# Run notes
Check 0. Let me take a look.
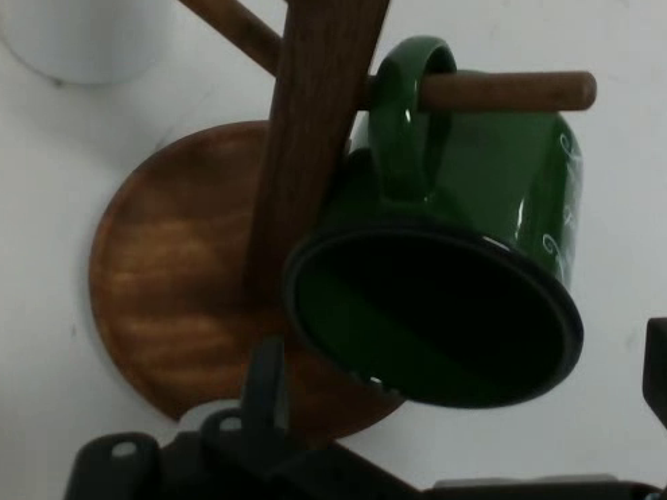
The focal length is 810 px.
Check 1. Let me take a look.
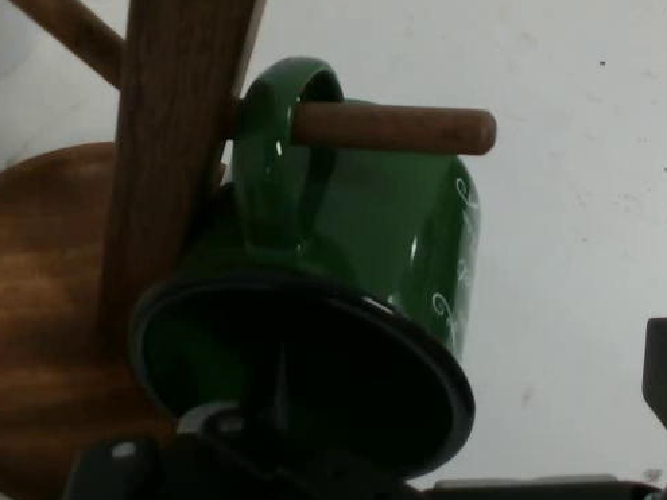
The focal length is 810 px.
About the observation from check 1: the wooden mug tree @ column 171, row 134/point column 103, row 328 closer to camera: the wooden mug tree @ column 171, row 134
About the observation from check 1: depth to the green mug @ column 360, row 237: 7.6 in
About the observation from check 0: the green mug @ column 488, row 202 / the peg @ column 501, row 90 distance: 1.3 in
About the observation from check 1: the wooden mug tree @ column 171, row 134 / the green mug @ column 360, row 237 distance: 2.0 in
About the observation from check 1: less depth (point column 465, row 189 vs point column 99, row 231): point column 465, row 189
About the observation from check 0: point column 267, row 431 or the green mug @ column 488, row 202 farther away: the green mug @ column 488, row 202
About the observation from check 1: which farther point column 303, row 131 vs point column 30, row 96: point column 30, row 96
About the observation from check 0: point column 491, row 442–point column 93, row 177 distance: 7.7 in
